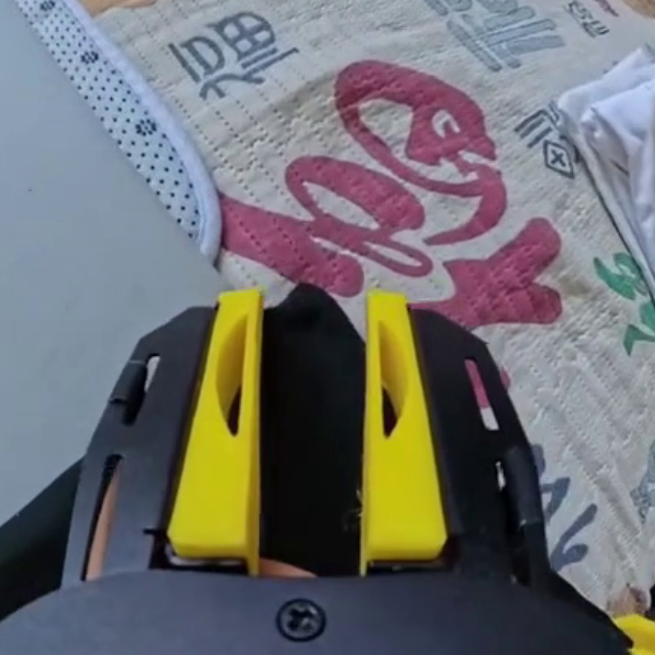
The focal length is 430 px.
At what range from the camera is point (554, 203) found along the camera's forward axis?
0.324 metres

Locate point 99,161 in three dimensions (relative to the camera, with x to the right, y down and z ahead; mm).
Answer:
(-130, -92, 208)

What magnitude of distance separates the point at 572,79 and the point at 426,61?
20.2 centimetres

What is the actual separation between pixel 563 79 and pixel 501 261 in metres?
0.260

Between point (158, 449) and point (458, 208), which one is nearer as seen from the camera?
point (158, 449)

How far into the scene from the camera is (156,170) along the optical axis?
22.2 cm

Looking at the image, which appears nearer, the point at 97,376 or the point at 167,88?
the point at 97,376

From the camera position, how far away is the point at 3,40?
7.77 inches

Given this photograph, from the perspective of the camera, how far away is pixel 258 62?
0.268m

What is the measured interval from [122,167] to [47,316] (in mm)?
92

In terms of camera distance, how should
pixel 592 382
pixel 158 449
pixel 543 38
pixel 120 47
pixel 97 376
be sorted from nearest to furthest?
pixel 158 449 < pixel 97 376 < pixel 120 47 < pixel 592 382 < pixel 543 38

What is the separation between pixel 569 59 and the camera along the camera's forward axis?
38.7cm

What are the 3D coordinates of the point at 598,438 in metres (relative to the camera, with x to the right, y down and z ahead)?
(0.220, 0.094, 0.303)

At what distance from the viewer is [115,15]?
240 millimetres

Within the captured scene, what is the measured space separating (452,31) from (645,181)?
232 millimetres

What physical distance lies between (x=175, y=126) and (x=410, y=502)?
0.819ft

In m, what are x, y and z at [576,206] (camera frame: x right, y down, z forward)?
(0.223, -0.102, 0.332)

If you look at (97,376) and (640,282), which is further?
(640,282)

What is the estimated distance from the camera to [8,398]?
17.6 cm

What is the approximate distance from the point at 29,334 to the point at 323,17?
0.320 meters

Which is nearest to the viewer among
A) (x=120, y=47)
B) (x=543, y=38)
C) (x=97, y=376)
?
(x=97, y=376)

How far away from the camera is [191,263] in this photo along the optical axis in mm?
215

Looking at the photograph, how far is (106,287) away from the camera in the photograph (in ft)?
0.658
